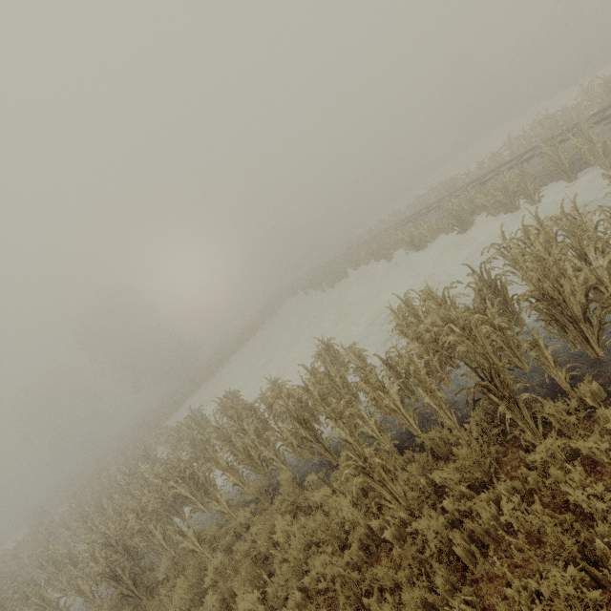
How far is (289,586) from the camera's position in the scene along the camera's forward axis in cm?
518

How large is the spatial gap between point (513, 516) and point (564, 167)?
501 inches

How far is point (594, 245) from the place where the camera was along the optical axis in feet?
15.6

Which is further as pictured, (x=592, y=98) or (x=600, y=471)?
(x=592, y=98)

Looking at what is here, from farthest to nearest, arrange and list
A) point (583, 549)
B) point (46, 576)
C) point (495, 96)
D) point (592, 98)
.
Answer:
point (495, 96) > point (592, 98) > point (46, 576) > point (583, 549)

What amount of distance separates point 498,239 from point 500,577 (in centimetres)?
1198

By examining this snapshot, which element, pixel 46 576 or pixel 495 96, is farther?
pixel 495 96

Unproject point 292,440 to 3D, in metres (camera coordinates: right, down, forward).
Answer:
(-0.34, 3.59, 8.11)

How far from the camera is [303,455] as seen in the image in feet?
26.7

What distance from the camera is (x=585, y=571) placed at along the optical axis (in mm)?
3201

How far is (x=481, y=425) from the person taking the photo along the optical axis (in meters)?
5.58

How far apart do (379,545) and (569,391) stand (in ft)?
12.7

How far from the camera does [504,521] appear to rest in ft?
12.4

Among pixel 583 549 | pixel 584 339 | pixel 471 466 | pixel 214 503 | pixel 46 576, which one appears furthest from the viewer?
pixel 46 576

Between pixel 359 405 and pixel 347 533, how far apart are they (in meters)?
3.72

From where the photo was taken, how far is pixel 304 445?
8117mm

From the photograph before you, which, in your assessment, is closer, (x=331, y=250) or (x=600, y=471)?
(x=600, y=471)

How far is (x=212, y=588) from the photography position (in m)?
6.43

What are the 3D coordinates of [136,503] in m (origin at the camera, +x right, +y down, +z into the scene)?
(-6.07, 7.13, 11.00)

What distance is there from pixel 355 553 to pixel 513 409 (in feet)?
11.1

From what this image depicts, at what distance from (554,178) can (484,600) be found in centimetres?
1496

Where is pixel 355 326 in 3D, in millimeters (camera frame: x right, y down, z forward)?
(2616, 1121, 15945)
